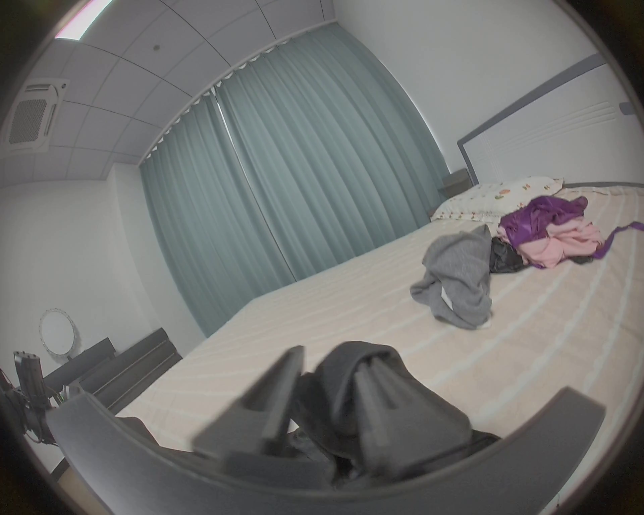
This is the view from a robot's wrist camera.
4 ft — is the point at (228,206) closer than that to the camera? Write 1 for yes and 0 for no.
0
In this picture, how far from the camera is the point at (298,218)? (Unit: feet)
4.9 ft
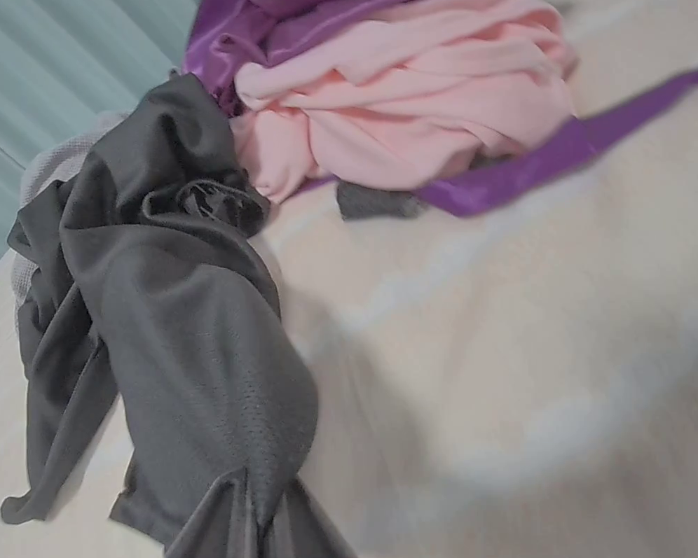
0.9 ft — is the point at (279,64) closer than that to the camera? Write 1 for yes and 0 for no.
1
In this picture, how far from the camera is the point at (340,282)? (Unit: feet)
0.5 ft
